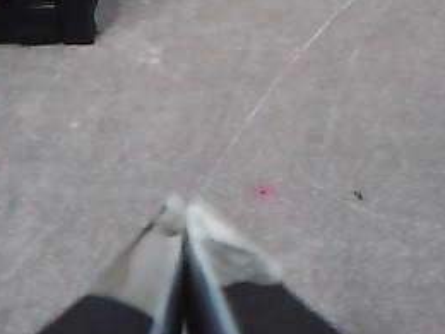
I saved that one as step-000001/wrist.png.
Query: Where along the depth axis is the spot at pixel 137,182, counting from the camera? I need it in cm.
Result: about 32.2 centimetres
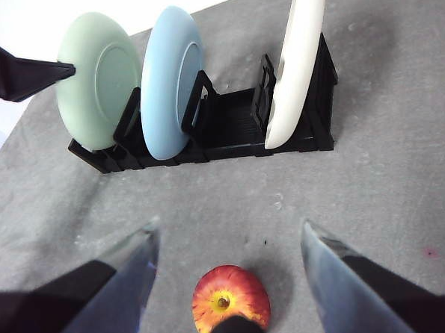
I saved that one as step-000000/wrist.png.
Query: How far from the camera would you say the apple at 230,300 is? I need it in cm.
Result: about 30.2 centimetres
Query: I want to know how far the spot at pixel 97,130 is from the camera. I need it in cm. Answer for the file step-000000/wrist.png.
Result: about 47.3 centimetres
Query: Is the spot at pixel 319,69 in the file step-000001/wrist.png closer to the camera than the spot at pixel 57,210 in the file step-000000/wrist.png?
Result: yes
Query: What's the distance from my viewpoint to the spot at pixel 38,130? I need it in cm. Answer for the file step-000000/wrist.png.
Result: about 82.2 centimetres
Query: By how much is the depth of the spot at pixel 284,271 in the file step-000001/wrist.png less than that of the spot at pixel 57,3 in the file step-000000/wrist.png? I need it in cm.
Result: 53.4 centimetres
